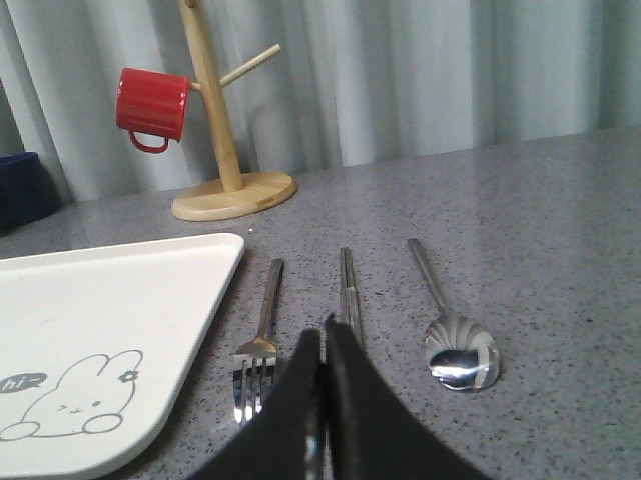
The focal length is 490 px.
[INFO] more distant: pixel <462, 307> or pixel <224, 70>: pixel <224, 70>
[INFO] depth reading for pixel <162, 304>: 36.9 cm
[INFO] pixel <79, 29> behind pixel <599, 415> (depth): 41.7 cm
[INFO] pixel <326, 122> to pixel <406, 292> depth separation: 31.8 cm
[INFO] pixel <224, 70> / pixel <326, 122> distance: 14.5 cm
